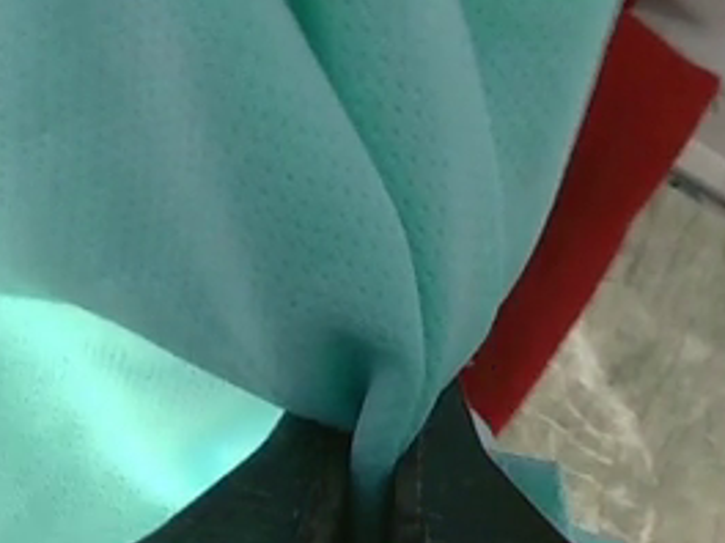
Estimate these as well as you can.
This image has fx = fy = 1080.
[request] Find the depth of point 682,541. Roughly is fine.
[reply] 31 centimeters
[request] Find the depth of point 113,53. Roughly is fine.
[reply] 12 centimeters
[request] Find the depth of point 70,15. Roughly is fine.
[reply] 12 centimeters
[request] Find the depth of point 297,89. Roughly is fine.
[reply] 11 centimeters
